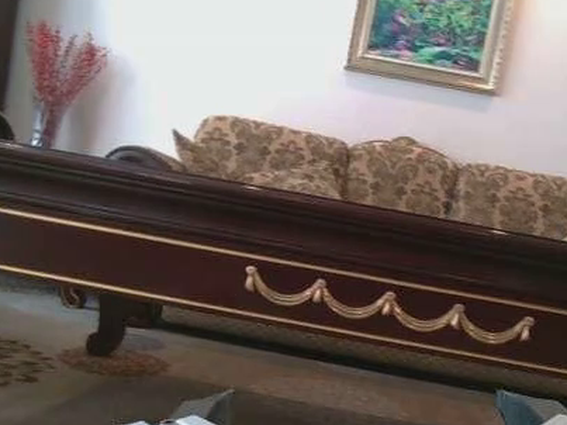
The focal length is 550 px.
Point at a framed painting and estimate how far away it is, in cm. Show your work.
Position in the image: (434, 11)
Endpoints: (357, 5), (507, 32)
Size in the image = sqrt((507 - 357)^2 + (32 - 5)^2) = 152 px
True size: about 78.8 cm
Distance from the camera = focal length * true size / size in the image = 550 * 78.8 / 152 = 285.1 cm
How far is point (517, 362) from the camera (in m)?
0.861
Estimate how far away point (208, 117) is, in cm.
267.6
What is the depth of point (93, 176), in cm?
84.4
